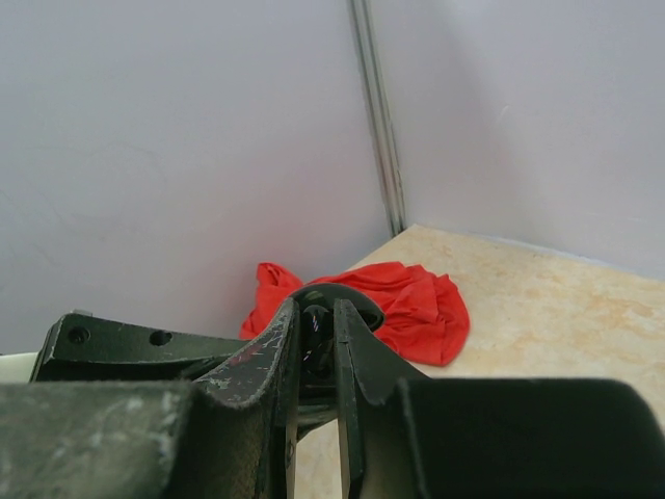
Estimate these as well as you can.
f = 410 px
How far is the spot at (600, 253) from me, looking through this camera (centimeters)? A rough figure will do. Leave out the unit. 65
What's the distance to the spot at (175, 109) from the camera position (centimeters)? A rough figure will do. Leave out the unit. 59
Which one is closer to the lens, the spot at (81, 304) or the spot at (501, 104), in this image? spot at (81, 304)
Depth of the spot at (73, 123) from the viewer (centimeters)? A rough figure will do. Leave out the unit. 51
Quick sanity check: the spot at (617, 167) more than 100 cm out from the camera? No.
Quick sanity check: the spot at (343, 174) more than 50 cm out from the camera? Yes.
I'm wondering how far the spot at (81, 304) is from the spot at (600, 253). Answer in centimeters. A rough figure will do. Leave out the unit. 79
